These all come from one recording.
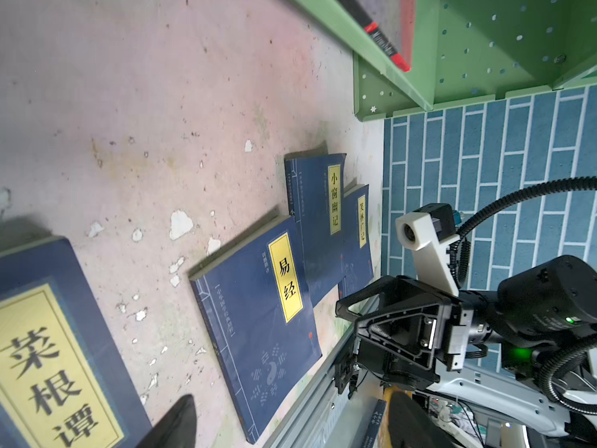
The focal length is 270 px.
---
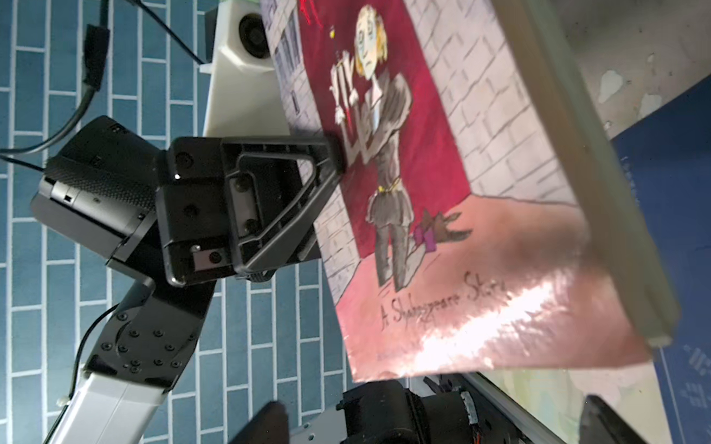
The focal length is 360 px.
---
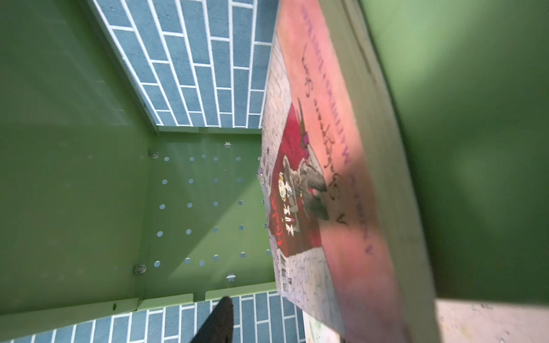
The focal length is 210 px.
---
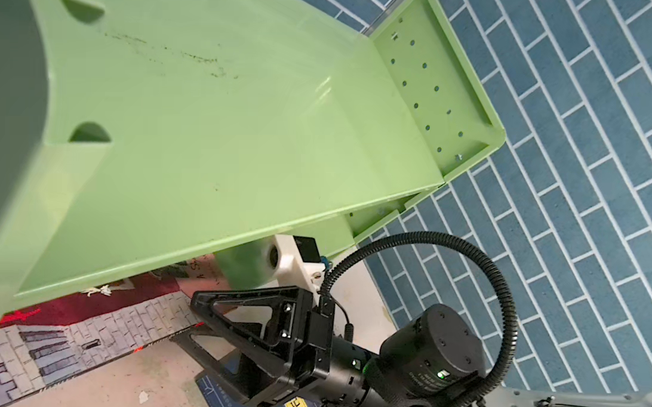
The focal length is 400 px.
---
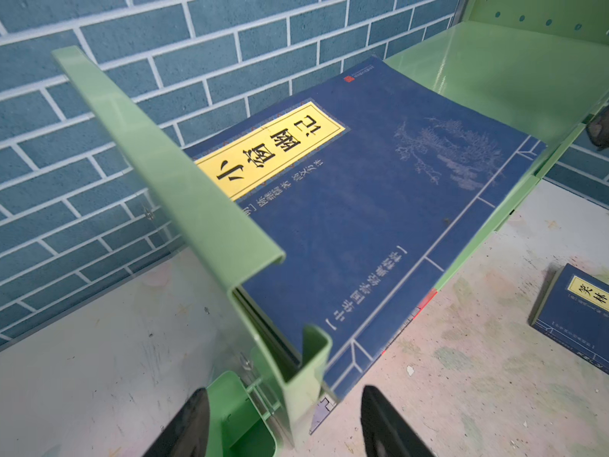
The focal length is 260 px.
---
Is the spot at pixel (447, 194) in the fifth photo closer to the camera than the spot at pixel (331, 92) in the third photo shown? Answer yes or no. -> No.
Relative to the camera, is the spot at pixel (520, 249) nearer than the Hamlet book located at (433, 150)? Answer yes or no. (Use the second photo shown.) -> Yes.
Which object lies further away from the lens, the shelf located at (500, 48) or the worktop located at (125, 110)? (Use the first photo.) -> The shelf.
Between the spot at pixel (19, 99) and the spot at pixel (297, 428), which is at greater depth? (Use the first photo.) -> The spot at pixel (297, 428).
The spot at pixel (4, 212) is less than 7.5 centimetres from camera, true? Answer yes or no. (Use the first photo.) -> No.
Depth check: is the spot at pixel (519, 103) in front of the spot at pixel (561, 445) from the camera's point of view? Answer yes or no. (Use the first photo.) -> No.
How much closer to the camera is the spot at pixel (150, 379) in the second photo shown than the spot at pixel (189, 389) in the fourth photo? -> 12.3 centimetres.
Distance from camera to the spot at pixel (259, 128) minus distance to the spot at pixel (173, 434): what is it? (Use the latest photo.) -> Roughly 9.4 centimetres.
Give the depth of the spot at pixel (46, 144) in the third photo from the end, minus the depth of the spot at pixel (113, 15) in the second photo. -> -55.9 centimetres.
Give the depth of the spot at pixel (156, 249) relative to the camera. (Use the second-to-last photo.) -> Roughly 16.1 centimetres.
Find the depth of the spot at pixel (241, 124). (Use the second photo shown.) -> Roughly 21.0 centimetres.
